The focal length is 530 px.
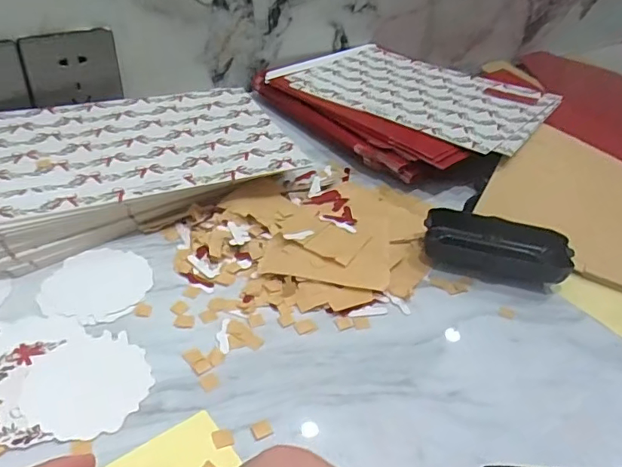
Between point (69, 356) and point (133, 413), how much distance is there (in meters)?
0.058

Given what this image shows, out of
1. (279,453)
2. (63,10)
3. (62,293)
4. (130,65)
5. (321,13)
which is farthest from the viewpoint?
(321,13)

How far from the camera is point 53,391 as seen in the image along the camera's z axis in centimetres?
30.1

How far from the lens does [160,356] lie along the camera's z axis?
12.90 inches

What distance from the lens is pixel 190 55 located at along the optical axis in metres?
0.582

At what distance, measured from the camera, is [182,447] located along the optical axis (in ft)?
0.932

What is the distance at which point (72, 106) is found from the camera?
500 mm

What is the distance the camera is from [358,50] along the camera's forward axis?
0.701m

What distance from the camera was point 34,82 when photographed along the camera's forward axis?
0.494 meters

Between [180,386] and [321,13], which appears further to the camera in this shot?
[321,13]

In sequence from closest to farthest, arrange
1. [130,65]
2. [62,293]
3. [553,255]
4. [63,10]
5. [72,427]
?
[72,427]
[62,293]
[553,255]
[63,10]
[130,65]

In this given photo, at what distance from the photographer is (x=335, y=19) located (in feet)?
2.221

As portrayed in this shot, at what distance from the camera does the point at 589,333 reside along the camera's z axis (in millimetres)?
370

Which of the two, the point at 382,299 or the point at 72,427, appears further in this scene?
the point at 382,299

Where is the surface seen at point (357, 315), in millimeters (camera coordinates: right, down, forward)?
(33, 58, 369)

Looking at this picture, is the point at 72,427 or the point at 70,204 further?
the point at 70,204

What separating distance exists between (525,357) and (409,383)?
8.7 centimetres

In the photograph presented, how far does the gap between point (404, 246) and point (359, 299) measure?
7.7cm

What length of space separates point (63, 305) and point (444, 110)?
407mm

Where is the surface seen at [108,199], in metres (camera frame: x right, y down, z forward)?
(-0.149, -0.025, 0.389)

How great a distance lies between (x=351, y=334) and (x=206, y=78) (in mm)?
381

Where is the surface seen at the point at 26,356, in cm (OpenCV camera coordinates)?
(-17.0, 7.3, 31.7)

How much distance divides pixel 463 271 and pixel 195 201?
8.84 inches
